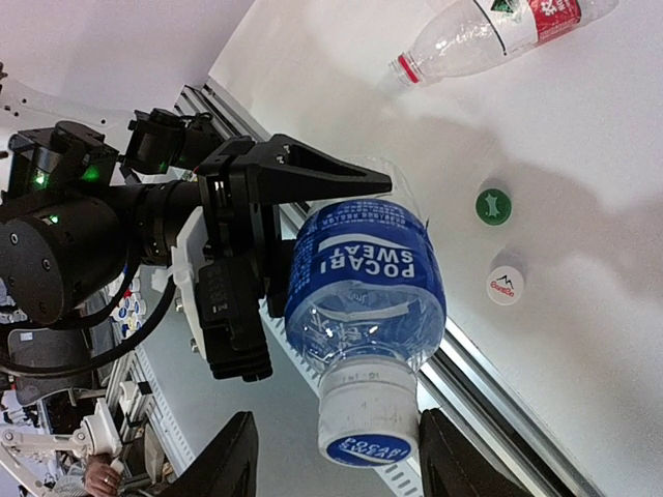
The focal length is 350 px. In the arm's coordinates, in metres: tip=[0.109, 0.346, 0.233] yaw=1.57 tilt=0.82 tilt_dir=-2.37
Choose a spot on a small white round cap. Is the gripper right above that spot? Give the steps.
Small white round cap: at (369, 411)
Going straight down, the gripper lands at: (337, 429)
Error right in the image: about 0.013 m
Error up in the image: about 0.009 m
Image right, in the arm's axes = (cos(yaw), sin(yaw)) = (cos(1.57), sin(1.57)) = (0.001, 1.000)
Image up, in the arm's axes = (-sin(yaw), cos(yaw)) = (-1.000, 0.001)
Move = error right * image right + error up * image up = 0.013 * (0.001, 1.000) + 0.009 * (-1.000, 0.001) = (-0.009, 0.013) m
Goal = tip + move = (0.109, 0.346) + (-0.009, 0.013) = (0.100, 0.359) m
Length of the move = sqrt((-0.009)^2 + 0.013^2) = 0.016 m
Lined up (within 0.02 m)? 0.016 < 0.02, so yes
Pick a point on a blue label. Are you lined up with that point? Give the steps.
Blue label: at (363, 450)
Going straight down, the gripper lands at: (337, 429)
Error right in the image: about 0.011 m
Error up in the image: about -0.003 m
Image right, in the arm's axes = (cos(yaw), sin(yaw)) = (cos(1.57), sin(1.57)) = (0.001, 1.000)
Image up, in the arm's axes = (-sin(yaw), cos(yaw)) = (-1.000, 0.001)
Move = error right * image right + error up * image up = 0.011 * (0.001, 1.000) + (-0.003) * (-1.000, 0.001) = (0.003, 0.011) m
Goal = tip + move = (0.109, 0.346) + (0.003, 0.011) = (0.112, 0.357) m
Length of the move = sqrt(0.003^2 + 0.011^2) = 0.011 m
Lined up (within 0.02 m)? 0.011 < 0.02, so yes
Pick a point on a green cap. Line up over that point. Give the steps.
Green cap: at (493, 202)
Going straight down, the gripper lands at: (337, 429)
Error right in the image: about 0.007 m
Error up in the image: about 0.107 m
Image right, in the arm's axes = (cos(yaw), sin(yaw)) = (cos(1.57), sin(1.57)) = (0.001, 1.000)
Image up, in the arm's axes = (-sin(yaw), cos(yaw)) = (-1.000, 0.001)
Move = error right * image right + error up * image up = 0.007 * (0.001, 1.000) + 0.107 * (-1.000, 0.001) = (-0.107, 0.007) m
Goal = tip + move = (0.109, 0.346) + (-0.107, 0.007) = (0.002, 0.353) m
Length of the move = sqrt((-0.107)^2 + 0.007^2) = 0.107 m
Already lined up (within 0.02 m)? 0.107 >= 0.02, so no
